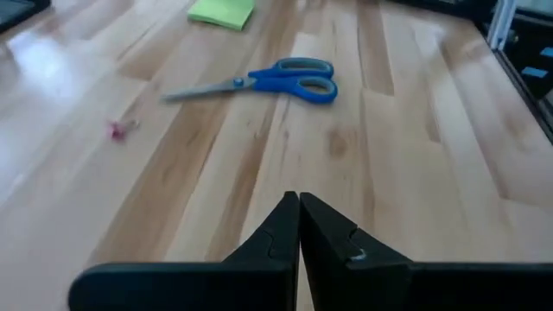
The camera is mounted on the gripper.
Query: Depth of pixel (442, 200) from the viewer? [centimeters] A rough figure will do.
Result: 24
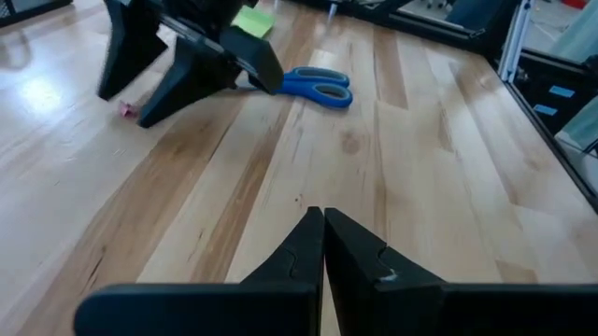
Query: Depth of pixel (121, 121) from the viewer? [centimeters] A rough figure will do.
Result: 25
